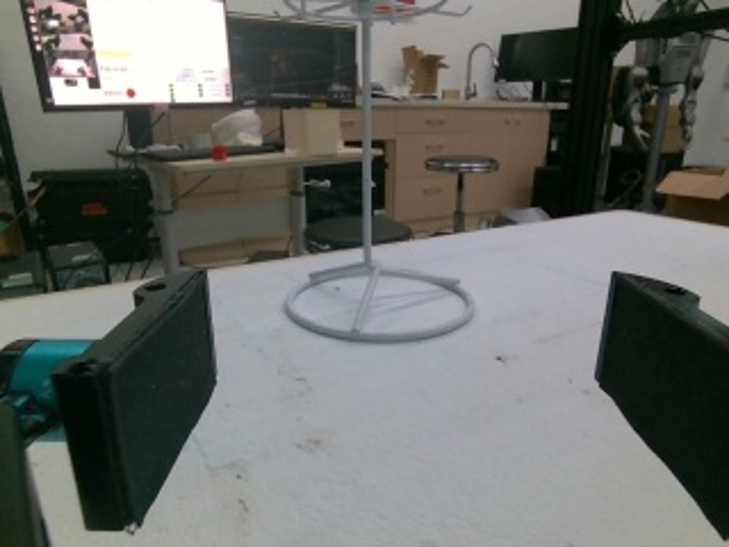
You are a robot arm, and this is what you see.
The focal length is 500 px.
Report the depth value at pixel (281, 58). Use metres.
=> About 1.864 metres
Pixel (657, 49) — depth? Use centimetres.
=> About 309.9 centimetres
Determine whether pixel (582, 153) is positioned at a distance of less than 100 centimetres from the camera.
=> No
